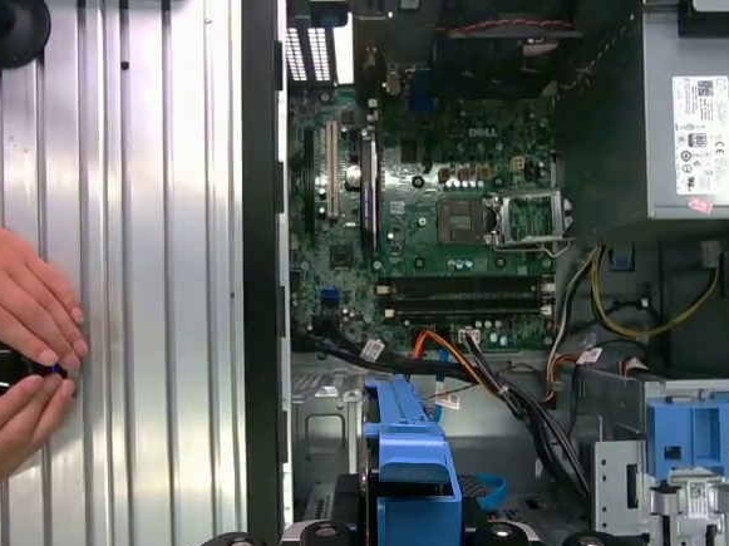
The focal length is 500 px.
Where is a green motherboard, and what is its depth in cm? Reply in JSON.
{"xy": [457, 222], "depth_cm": 46.0}
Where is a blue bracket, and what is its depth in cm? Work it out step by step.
Position in the image: (722, 433)
Edge pixels: (710, 400), (713, 471)
Span in the image = sqrt((713 - 710)^2 + (471 - 400)^2) = 71 px
Real span: about 4.5 cm
Depth = focal length * real span / span in the image = 500 * 4.5 / 71 = 31.7 cm
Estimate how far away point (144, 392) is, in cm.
46.9
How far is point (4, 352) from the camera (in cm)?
41.5
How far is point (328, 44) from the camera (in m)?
0.386
